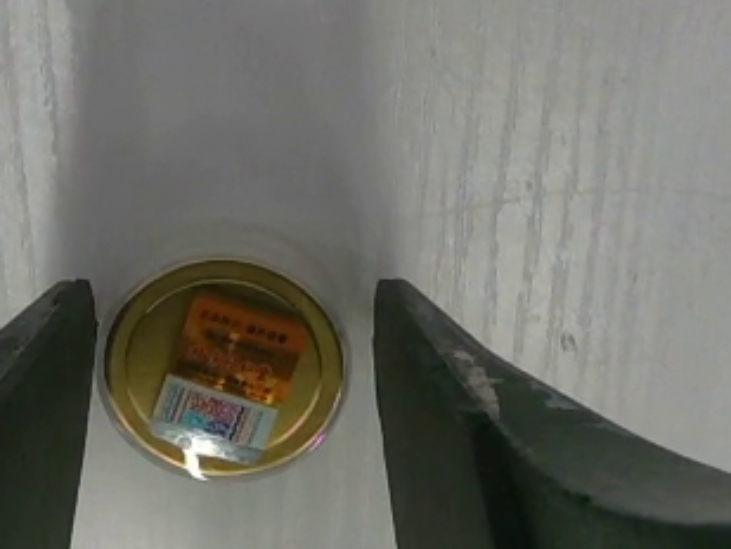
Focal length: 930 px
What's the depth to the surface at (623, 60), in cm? 14.3 cm
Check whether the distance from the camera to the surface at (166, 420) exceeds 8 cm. yes
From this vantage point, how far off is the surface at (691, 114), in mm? 147 mm
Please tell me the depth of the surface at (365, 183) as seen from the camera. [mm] 146 mm
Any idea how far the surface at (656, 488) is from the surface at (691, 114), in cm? 8.9 cm
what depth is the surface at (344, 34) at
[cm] 13.7 cm
